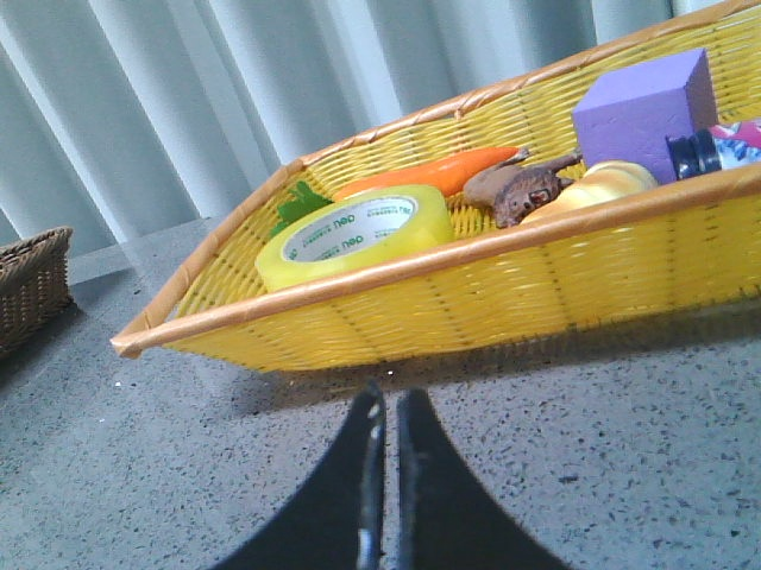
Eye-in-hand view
* **Gripper-view vertical move to the purple block at column 642, row 106:** Up
* **Euclidean distance to the orange carrot at column 428, row 173 from fingertips:** 32.8 centimeters
* **the purple block at column 642, row 106 sideways correction:** Right: 14.1 centimeters
* **end effector approach offset of the tape at column 353, row 235:** 25.5 centimeters
* **lateral correction for the tape at column 353, row 235:** Left
* **the yellow basket at column 500, row 286 approach depth from the gripper tips:** 11.4 centimeters
